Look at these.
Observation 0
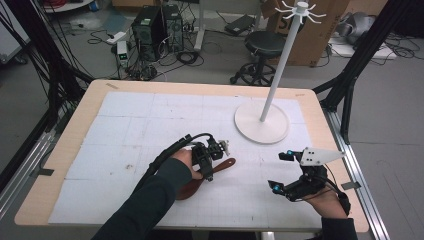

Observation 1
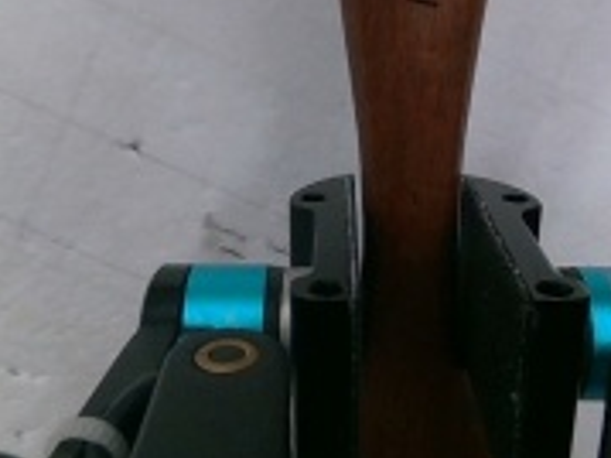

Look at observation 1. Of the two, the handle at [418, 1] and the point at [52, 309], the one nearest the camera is the handle at [418, 1].
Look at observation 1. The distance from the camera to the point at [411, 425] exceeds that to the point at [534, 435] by two centimetres.
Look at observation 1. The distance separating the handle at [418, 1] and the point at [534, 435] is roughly five centimetres.
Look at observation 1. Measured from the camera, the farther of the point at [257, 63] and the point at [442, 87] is the point at [257, 63].
